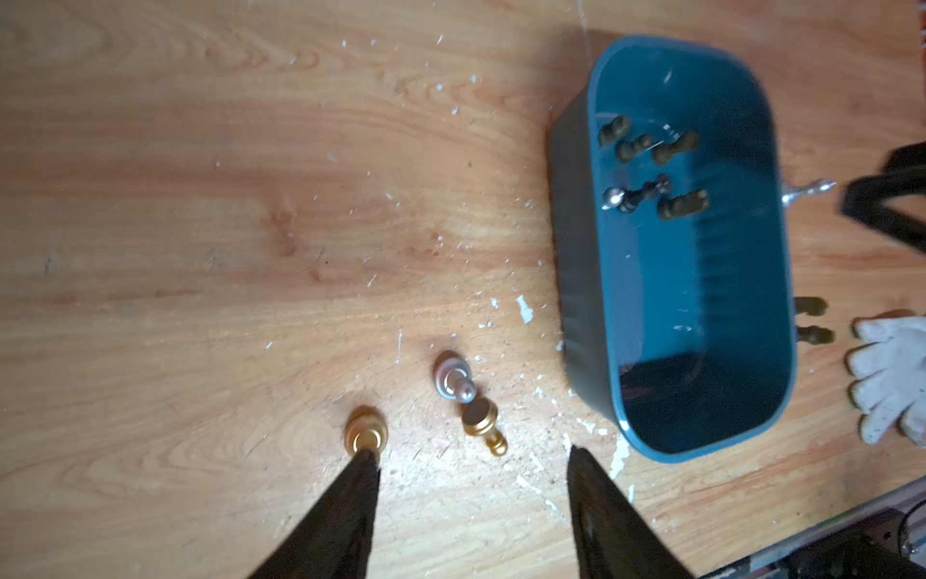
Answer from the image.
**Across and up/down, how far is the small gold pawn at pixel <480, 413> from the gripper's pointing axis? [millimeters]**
8 millimeters to the right / 75 millimeters down

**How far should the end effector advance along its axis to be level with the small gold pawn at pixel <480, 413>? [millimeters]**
~85 millimeters

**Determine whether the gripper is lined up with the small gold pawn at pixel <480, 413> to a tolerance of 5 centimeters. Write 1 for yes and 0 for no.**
0

